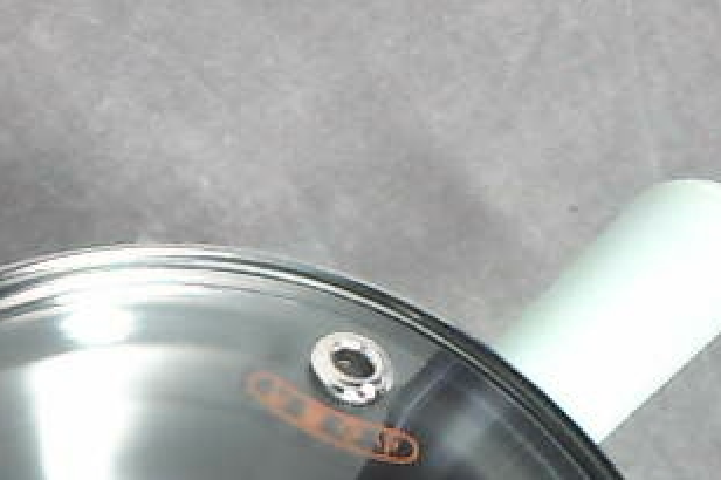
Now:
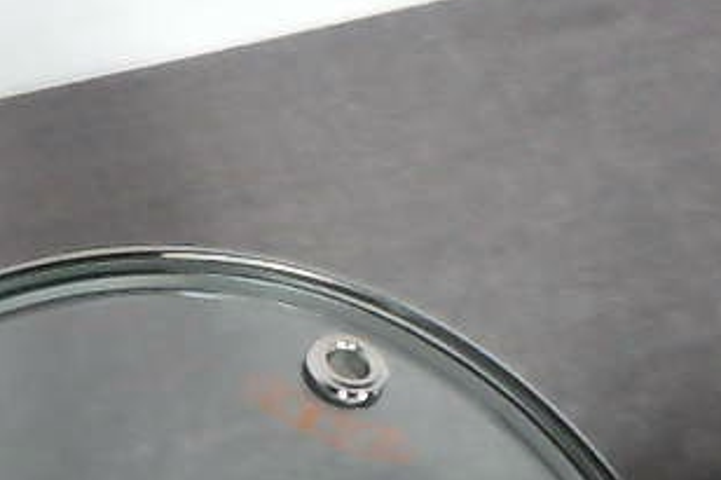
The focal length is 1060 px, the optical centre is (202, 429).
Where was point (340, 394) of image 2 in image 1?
moved
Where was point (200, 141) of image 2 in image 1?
out of view
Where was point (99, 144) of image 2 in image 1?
out of view
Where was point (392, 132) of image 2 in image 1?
out of view
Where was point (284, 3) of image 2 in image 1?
out of view
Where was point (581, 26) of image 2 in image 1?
out of view
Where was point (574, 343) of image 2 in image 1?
out of view
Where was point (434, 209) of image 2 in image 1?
out of view
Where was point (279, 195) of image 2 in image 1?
out of view
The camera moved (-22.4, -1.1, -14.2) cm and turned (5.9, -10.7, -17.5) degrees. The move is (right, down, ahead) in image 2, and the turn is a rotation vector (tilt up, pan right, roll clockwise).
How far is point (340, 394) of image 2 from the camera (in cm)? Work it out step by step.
In image 1: it moved, so can't triangulate
Estimated depth ≈ 16.8 cm
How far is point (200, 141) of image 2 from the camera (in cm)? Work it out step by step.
In image 1: out of view, so can't triangulate
Estimated depth ≈ 53.7 cm
